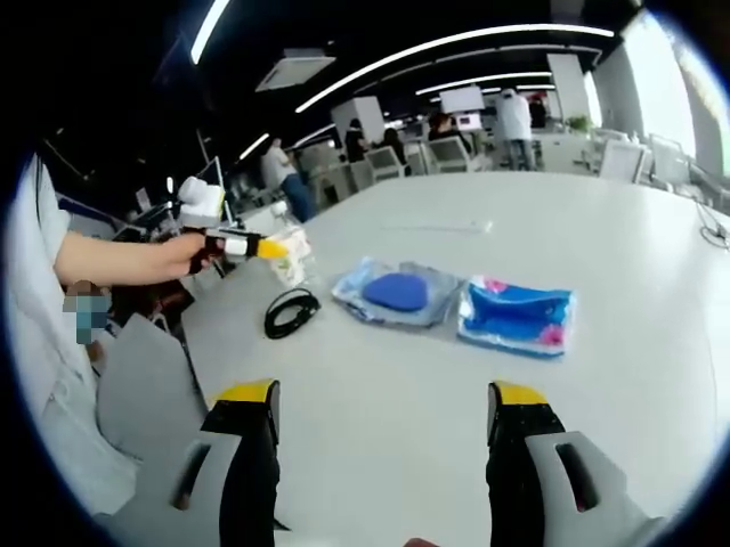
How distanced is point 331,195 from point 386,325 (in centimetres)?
475.5

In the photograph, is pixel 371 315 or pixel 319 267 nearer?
pixel 371 315

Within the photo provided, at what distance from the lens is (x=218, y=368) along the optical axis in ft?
1.10

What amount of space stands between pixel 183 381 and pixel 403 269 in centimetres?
46.8

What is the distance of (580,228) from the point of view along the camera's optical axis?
36.6cm

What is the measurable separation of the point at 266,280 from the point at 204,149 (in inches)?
24.41

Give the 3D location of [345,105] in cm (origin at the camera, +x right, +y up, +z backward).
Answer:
(-69.8, 361.5, -405.9)

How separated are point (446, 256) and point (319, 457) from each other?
370 mm

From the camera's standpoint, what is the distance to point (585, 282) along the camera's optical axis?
10.06 inches

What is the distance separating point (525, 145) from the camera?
2.03 metres

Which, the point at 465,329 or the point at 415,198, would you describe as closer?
the point at 465,329

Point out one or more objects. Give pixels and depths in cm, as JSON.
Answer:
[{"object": "blue packet", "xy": [516, 318], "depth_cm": 24.7}]

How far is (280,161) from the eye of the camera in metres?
2.80

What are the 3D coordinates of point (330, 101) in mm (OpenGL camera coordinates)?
(-1056, 3864, -4169)

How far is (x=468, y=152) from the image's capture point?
230.5 centimetres

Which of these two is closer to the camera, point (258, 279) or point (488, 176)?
point (258, 279)

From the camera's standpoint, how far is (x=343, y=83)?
3.58m

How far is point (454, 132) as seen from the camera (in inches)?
87.30
